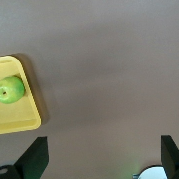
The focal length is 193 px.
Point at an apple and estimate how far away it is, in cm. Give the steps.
Pixel: (9, 90)
Endpoints: (3, 78), (15, 101)
Size in the image = sqrt((15 - 3)**2 + (101 - 78)**2) = 26 px
Real size ~ 7.9 cm
Distance from the camera = focal length * real size / size in the image = 193 * 7.9 / 26 = 58.6 cm
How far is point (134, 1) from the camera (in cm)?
53.5
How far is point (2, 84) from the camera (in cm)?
56.2
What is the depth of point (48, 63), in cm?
60.4
